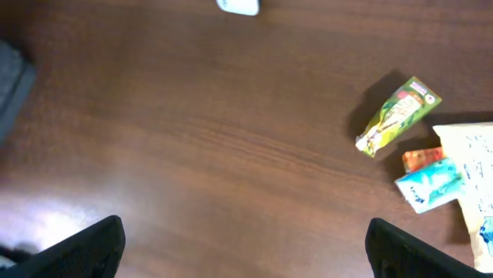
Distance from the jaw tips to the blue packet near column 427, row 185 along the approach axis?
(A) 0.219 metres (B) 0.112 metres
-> A
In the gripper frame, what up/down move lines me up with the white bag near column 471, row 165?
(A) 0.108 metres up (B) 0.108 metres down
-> B
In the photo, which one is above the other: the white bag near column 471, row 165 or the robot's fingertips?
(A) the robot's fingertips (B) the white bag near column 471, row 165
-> B
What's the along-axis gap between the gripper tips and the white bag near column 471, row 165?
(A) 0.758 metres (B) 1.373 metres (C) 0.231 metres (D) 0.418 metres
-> C
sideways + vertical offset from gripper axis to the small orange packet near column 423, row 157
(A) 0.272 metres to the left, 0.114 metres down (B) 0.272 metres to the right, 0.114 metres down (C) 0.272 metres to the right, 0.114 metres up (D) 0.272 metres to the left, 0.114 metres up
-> B
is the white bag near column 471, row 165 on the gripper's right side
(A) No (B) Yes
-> B
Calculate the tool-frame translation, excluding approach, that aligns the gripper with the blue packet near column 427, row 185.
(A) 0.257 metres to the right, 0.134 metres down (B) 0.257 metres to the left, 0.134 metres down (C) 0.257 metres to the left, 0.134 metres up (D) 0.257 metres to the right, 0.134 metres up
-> A
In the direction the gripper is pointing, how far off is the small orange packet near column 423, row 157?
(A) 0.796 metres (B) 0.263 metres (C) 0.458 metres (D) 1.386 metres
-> B
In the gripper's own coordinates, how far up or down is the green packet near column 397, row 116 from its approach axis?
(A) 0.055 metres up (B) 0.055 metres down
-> B
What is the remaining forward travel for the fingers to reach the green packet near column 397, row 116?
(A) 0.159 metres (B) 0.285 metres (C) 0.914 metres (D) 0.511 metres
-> B
